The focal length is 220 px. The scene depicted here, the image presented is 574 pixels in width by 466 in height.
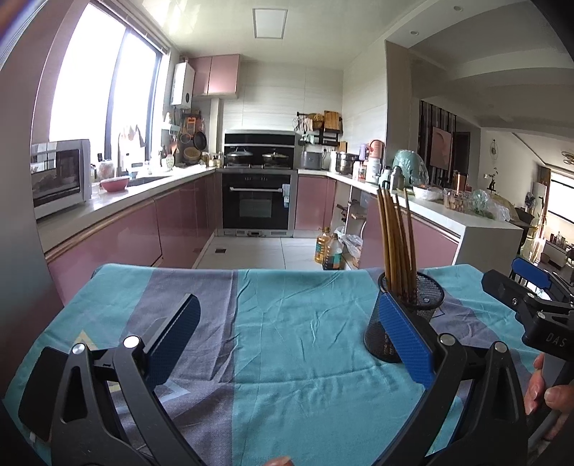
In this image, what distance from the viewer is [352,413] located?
16.3 cm

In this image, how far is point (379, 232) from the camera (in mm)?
1278

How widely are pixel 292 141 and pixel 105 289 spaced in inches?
105.65

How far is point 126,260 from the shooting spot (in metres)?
0.690

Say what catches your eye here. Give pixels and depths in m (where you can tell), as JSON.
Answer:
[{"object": "oven", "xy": [258, 204], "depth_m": 2.431}, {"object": "holder", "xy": [423, 305]}, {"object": "tiled kitchen floor", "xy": [258, 252], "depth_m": 2.174}]

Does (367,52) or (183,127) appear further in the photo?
(183,127)

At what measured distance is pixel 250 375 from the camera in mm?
209

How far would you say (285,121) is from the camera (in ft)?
8.693

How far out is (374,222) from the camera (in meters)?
1.347

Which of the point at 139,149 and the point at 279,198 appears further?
the point at 279,198

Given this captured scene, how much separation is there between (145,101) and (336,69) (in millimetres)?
2457

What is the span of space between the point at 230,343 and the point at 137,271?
25.6cm

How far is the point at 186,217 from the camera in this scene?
1503mm

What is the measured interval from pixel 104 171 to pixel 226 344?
1.409 meters

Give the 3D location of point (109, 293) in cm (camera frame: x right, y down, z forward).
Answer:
(-32.0, 11.0, 28.7)

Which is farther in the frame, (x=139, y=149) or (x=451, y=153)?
(x=451, y=153)

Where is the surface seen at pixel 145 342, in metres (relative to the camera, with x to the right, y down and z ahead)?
(-0.056, 0.043, 0.065)

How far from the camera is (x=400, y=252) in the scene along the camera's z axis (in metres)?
0.262
